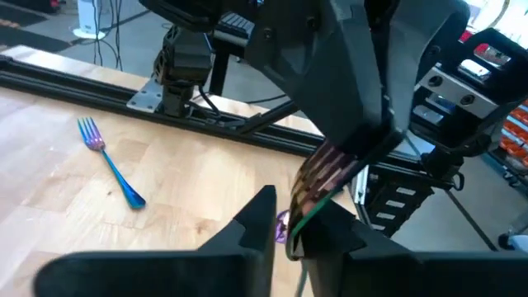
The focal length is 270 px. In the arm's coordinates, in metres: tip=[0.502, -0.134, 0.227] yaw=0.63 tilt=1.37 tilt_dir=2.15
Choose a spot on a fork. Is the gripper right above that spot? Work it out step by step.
Fork: at (111, 161)
Where the gripper would land: (291, 197)
Offset right in the image ≈ -0.195 m
Offset up in the image ≈ 0.246 m
Image right, in the arm's axes = (cos(yaw), sin(yaw)) = (cos(0.63), sin(0.63)) = (0.808, 0.589)
Image up, in the arm's axes = (-sin(yaw), cos(yaw)) = (-0.589, 0.808)
Move = offset right * image right + offset up * image up = -0.195 * (0.808, 0.589) + 0.246 * (-0.589, 0.808) = (-0.302, 0.084) m
Goal = tip + move = (0.502, -0.134) + (-0.302, 0.084) = (0.200, -0.050) m
Length of the move = sqrt((-0.302)^2 + 0.084^2) = 0.313 m
Lined up (within 0.02 m)? 0.313 >= 0.02, so no
